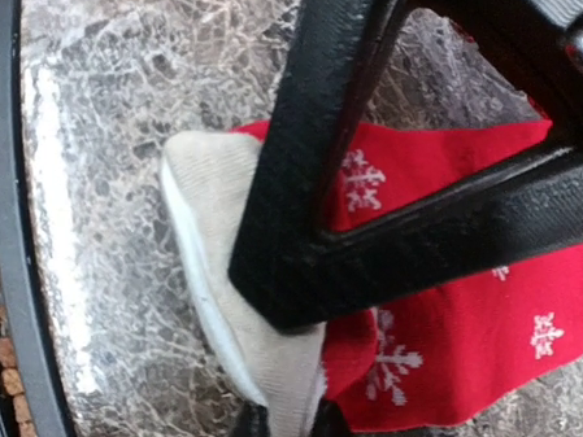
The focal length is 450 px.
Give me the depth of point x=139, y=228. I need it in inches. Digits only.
4.0
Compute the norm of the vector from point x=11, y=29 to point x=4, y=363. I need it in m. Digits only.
0.090
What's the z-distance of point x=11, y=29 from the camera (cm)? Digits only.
9.8
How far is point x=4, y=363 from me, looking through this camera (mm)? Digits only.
95
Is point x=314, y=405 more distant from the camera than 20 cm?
No
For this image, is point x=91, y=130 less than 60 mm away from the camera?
No
